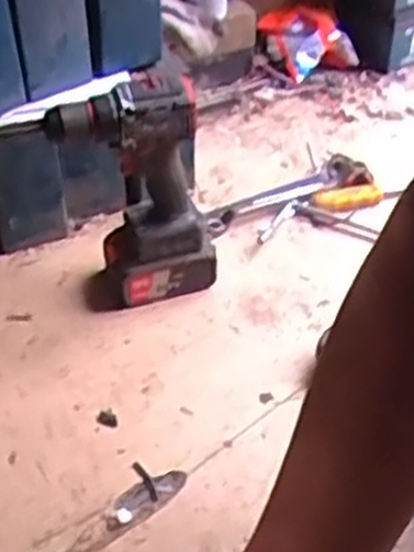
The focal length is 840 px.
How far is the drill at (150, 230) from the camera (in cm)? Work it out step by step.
Endpoints: (117, 83), (191, 293)
True span: about 22.6 cm
Apparent span = sqrt((191 - 117)^2 + (293 - 83)^2) = 223 px
Distance = focal length * true span / apparent span = 840 * 22.6 / 223 = 85.1 cm
